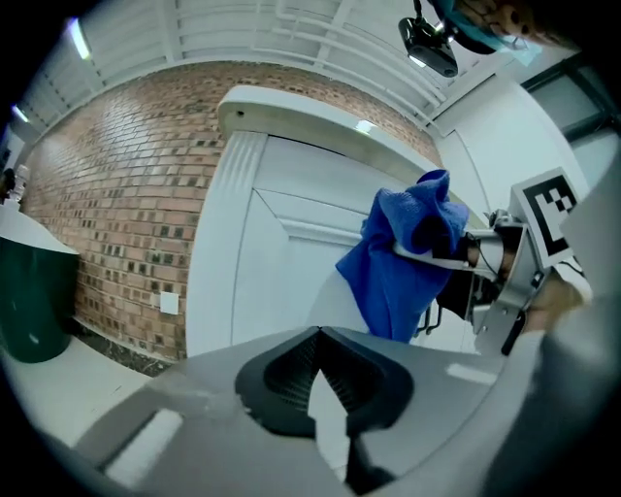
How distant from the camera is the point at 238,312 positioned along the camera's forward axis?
13.2 centimetres

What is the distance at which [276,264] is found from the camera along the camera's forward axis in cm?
15.2

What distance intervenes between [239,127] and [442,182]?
0.237m

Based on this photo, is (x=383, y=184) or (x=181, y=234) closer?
(x=383, y=184)

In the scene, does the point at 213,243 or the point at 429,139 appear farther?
the point at 429,139

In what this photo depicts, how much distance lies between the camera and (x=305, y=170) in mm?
177

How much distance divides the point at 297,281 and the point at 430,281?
0.454 feet

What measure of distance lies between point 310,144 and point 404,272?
206mm

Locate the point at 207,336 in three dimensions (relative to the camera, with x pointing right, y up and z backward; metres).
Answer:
(-0.111, -0.085, -0.117)

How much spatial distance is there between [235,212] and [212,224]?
0.090 ft

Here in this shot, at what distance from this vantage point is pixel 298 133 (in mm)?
165

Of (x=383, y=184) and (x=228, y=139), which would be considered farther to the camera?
(x=383, y=184)

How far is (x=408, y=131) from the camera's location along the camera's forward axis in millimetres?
1149

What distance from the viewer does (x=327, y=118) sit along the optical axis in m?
0.143

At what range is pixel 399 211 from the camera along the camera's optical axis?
8.7cm

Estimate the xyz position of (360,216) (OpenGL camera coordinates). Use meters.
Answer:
(0.062, 0.051, -0.195)

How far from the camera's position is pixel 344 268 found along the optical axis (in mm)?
172

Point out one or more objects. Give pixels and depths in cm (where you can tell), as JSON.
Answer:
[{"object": "cabinet", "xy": [261, 261], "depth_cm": 14.7}, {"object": "cloth", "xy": [403, 261], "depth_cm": 13.1}, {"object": "brick wall", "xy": [126, 194]}, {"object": "dark green bin", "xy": [34, 301]}]
